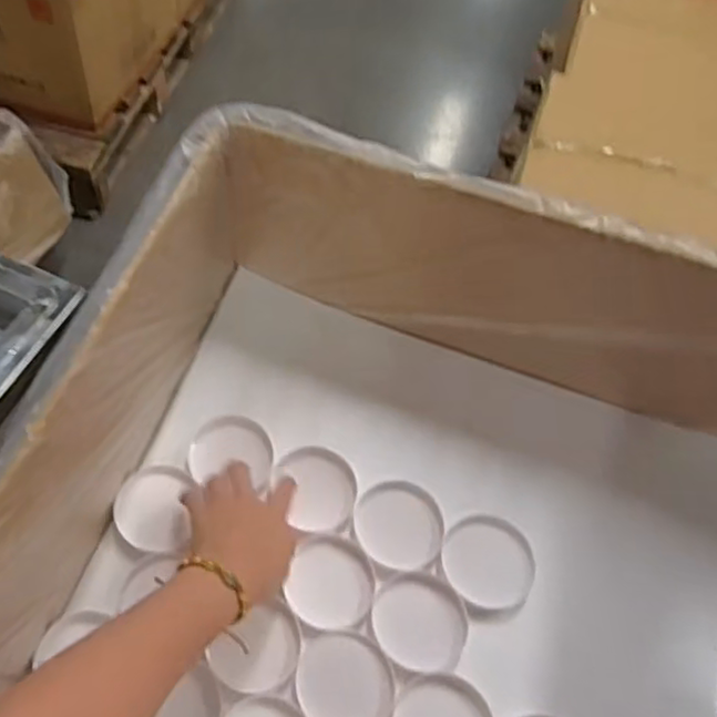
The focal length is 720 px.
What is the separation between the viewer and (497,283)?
0.645 m

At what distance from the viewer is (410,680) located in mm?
589

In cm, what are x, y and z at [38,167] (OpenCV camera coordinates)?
(-62.1, -36.7, 130.0)

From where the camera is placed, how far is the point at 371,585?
620 millimetres

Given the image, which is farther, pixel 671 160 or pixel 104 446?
pixel 671 160

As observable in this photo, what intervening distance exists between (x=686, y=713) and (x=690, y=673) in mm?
31

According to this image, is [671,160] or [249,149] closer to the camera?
[249,149]

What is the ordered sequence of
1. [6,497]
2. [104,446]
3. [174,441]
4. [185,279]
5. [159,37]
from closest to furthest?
[6,497]
[104,446]
[185,279]
[174,441]
[159,37]

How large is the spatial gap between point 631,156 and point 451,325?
0.781 metres

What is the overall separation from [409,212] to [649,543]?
36.2 cm

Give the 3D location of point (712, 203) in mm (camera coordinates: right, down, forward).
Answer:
(575, -260, 1289)

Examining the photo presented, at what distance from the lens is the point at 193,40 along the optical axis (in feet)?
6.500

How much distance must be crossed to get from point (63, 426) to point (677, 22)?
1.529 meters

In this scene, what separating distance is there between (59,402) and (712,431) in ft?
1.921

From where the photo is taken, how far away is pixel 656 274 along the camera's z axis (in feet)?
1.878

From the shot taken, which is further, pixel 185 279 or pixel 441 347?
pixel 441 347

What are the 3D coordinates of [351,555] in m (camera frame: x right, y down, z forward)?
(-0.011, 0.172, 0.635)

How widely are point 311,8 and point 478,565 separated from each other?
2.237 metres

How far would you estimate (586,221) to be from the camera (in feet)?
1.816

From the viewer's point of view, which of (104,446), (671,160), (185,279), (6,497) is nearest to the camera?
(6,497)

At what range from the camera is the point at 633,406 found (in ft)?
2.390

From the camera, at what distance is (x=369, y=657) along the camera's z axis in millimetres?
597

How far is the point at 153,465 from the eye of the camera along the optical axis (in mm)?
644
